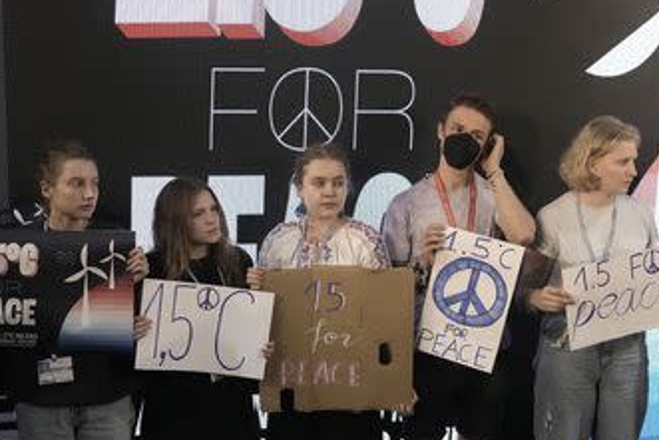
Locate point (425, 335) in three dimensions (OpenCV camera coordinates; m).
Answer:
(0.33, 0.39, 4.07)

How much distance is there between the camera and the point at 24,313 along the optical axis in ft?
12.2

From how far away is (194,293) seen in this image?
382 centimetres

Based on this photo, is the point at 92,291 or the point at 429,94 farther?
the point at 429,94

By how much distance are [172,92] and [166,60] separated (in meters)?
0.11

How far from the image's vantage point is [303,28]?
4.41 m

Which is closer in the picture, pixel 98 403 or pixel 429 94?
pixel 98 403

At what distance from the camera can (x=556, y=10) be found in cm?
463

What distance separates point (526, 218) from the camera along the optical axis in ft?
13.8

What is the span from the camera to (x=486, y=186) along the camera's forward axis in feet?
14.0

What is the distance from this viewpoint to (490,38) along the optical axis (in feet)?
15.0

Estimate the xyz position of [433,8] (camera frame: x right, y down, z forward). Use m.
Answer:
(0.39, -0.78, 4.51)

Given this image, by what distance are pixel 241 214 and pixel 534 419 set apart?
1296 millimetres

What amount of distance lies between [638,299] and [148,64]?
1.88 meters

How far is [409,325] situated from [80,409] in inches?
42.5

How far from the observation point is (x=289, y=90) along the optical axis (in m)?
4.42

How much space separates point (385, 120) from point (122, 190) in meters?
0.99

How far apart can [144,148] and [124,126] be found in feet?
0.33

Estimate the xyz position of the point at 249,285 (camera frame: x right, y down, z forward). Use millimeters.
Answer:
(-254, 212, 3895)

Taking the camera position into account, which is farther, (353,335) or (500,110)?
(500,110)

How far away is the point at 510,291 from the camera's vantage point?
3.97m
